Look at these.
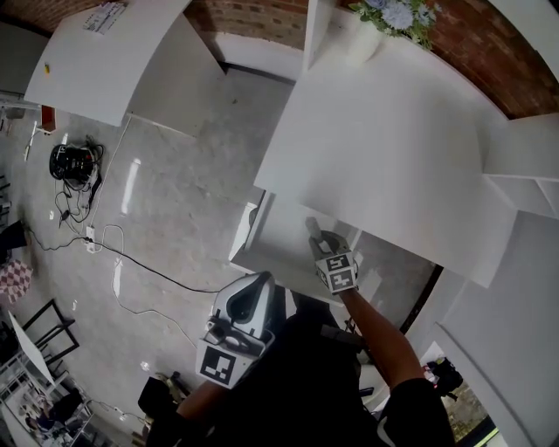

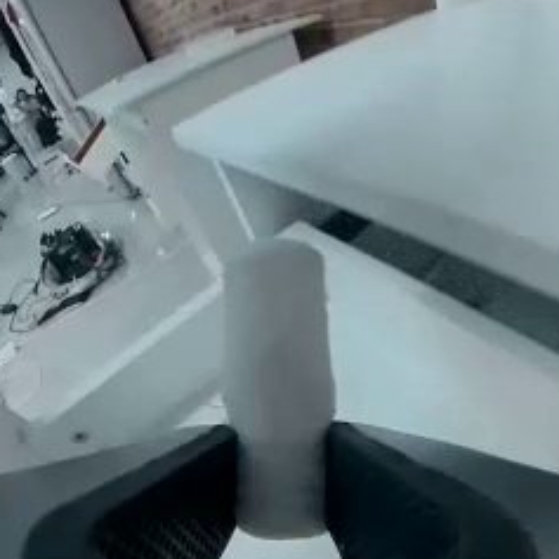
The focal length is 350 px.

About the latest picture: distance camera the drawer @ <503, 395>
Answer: around 18.3 centimetres
